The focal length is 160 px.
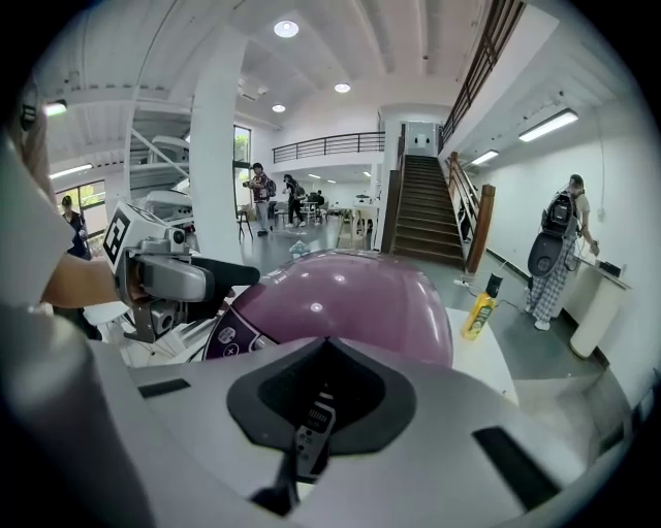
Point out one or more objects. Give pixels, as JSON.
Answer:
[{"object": "domed lid", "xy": [351, 294]}]

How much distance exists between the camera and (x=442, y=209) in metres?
2.800

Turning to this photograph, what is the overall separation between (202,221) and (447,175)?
532.0 cm

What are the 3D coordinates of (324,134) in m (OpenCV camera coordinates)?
(-0.196, -5.571, 5.762)

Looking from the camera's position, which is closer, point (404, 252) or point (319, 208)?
point (404, 252)

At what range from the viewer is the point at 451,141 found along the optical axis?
269.1 cm

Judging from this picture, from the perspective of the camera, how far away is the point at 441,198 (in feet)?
9.842

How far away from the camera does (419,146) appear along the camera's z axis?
5613mm

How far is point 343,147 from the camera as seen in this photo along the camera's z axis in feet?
18.696

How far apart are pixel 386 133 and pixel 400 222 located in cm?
161.5

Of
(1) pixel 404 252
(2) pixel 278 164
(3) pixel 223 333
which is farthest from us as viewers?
(2) pixel 278 164

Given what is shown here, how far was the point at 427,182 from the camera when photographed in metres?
3.518

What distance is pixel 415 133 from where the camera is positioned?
541.0 centimetres

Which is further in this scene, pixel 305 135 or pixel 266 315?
pixel 305 135

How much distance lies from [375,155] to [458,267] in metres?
5.318

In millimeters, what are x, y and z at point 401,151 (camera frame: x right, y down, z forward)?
(1882, -2884, 3378)

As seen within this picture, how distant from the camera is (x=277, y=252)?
275.2 cm

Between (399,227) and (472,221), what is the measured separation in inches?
50.74
